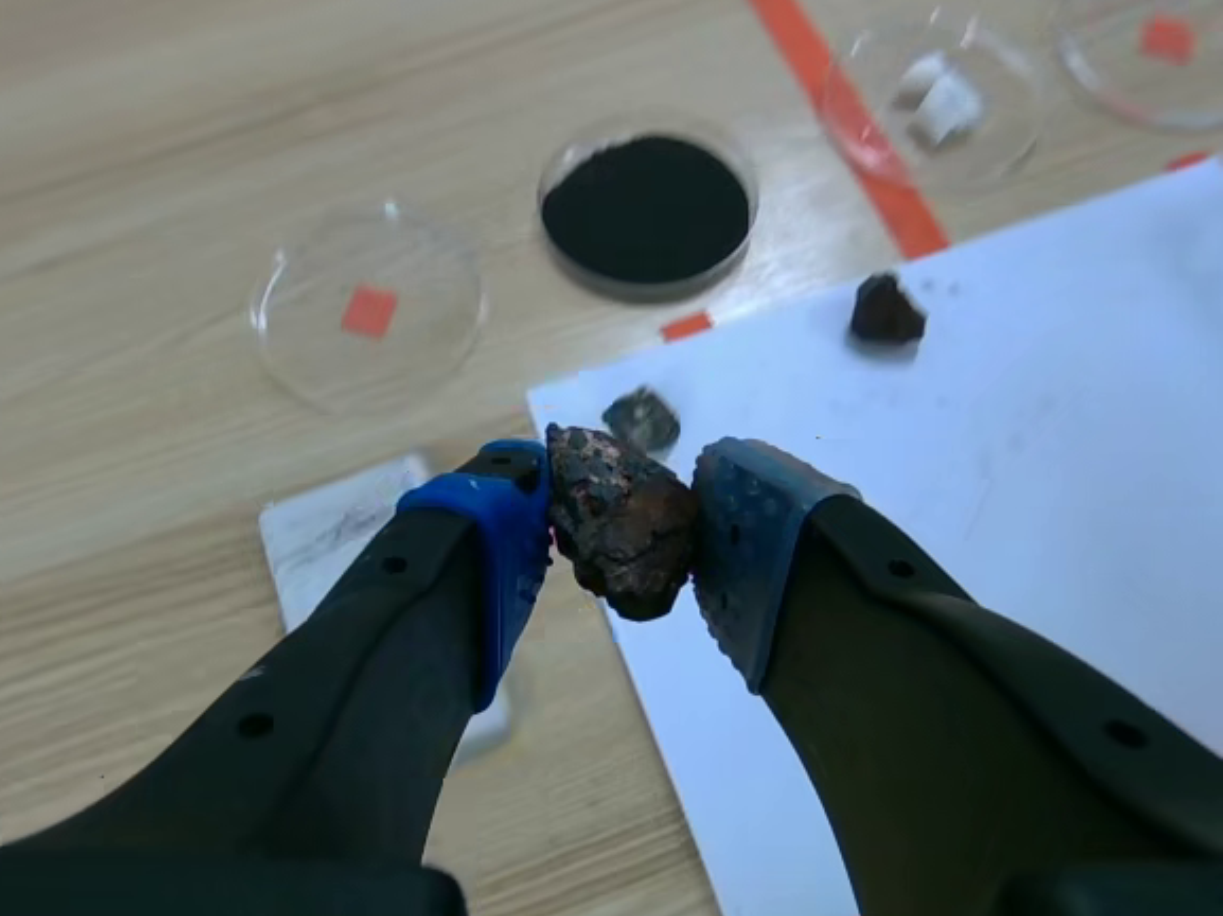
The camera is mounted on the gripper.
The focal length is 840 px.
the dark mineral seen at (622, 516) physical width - 2 centimetres
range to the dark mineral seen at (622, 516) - 13 centimetres
